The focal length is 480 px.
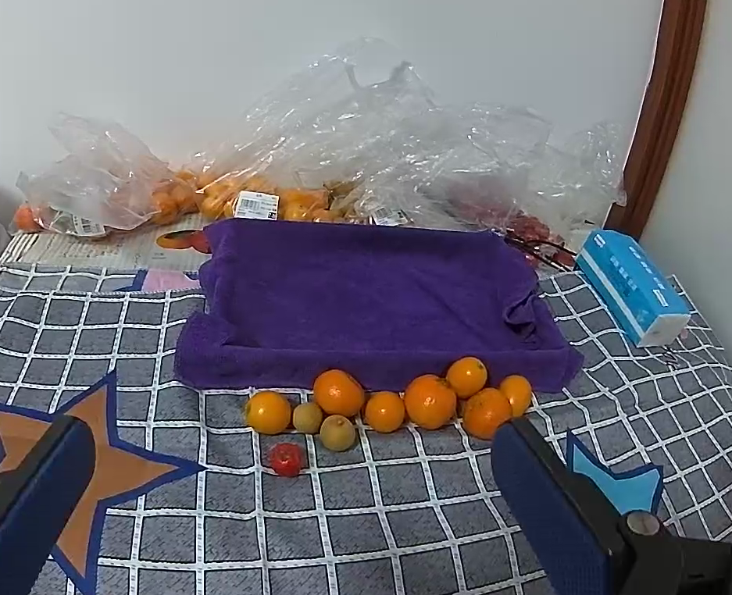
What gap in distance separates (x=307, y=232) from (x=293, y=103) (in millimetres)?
158

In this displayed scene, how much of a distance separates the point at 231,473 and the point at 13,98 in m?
0.584

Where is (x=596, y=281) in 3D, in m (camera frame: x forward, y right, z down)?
(0.570, 0.299, -0.019)

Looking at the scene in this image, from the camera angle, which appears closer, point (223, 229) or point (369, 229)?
point (223, 229)

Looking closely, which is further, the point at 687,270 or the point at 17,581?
the point at 687,270

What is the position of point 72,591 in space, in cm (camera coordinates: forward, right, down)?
(21.7, -17.4, 18.9)

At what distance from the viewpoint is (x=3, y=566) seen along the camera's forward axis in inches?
2.16

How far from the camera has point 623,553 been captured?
6.6cm

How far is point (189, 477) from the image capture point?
12.01 inches

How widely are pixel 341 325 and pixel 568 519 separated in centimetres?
39.0

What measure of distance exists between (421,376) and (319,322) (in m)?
0.122

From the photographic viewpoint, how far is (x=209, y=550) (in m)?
0.265

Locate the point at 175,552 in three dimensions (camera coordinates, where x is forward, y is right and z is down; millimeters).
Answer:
(258, -116, 165)

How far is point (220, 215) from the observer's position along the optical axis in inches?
22.79

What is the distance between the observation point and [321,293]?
495mm

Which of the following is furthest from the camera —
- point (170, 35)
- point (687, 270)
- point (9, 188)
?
point (687, 270)

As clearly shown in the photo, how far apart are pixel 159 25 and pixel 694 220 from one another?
847 mm

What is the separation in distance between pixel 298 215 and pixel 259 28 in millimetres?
249

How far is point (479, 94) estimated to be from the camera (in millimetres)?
640

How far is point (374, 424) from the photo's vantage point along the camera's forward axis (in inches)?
14.50

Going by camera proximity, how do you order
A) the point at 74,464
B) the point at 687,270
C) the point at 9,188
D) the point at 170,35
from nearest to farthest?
the point at 74,464, the point at 170,35, the point at 9,188, the point at 687,270

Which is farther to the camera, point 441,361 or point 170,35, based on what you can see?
point 170,35

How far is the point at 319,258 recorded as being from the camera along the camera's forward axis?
1.768 ft
